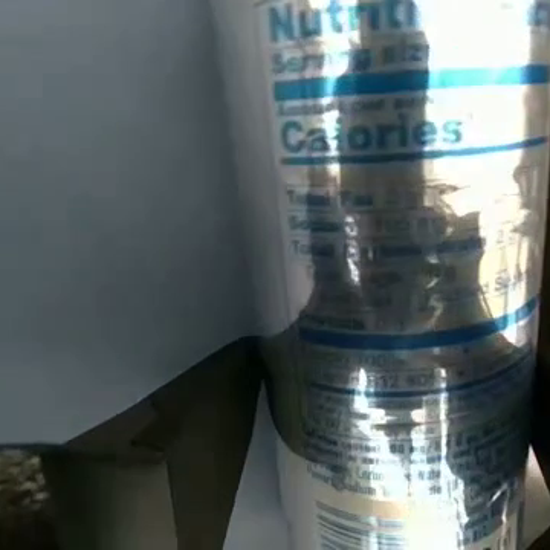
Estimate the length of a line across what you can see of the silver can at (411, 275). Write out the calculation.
Actual span ≈ 4.7 cm
Edge pixels: (255, 275), (540, 275)
Apparent span = 540 − 255 = 285 px
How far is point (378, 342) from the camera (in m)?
0.075
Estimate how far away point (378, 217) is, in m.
0.069
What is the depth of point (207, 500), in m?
0.074
